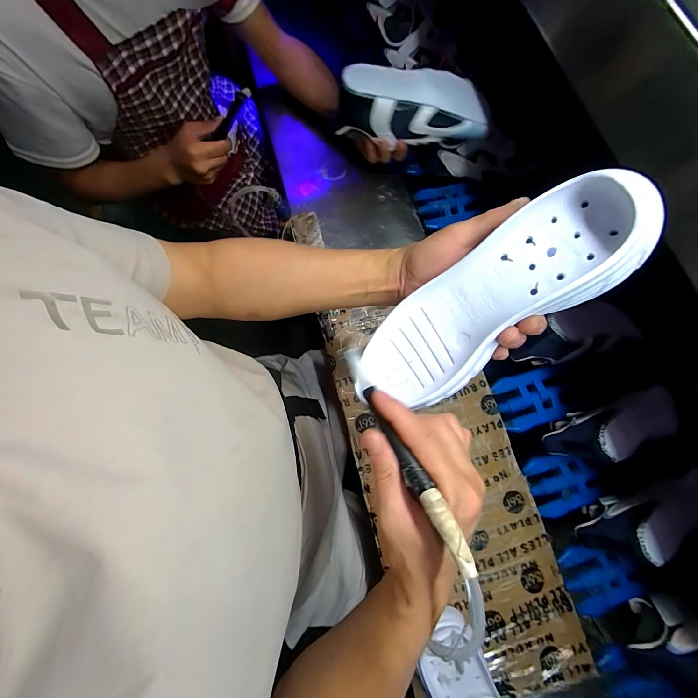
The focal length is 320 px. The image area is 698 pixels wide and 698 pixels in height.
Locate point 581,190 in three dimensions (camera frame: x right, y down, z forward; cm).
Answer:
(16.5, -11.2, 22.5)

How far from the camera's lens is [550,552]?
1.556 ft

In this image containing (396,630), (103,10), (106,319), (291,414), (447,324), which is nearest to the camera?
(106,319)

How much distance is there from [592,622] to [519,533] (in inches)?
10.62

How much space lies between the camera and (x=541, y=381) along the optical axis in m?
0.571

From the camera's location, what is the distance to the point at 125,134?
0.576 m

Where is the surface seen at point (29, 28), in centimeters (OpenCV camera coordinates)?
(-40.5, -40.7, 40.3)

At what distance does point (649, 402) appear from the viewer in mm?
497

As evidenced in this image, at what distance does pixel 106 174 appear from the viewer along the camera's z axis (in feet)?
1.943

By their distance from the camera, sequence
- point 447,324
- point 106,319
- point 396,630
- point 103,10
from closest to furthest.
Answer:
point 106,319 → point 396,630 → point 447,324 → point 103,10

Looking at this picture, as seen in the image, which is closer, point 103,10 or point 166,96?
point 103,10

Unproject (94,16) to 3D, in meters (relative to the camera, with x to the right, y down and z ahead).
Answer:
(-0.358, -0.467, 0.446)

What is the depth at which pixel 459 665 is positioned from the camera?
417 mm

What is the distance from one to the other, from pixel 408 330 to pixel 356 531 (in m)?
0.448

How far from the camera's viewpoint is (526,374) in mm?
574

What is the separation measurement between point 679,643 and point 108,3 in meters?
1.167

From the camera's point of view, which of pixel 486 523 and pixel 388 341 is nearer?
pixel 388 341

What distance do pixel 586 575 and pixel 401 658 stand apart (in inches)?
17.75

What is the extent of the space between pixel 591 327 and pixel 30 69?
0.892 m

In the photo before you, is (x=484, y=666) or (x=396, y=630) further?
(x=484, y=666)

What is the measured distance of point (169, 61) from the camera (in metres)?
0.519

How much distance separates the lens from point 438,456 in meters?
0.206

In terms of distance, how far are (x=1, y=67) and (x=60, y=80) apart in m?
0.059
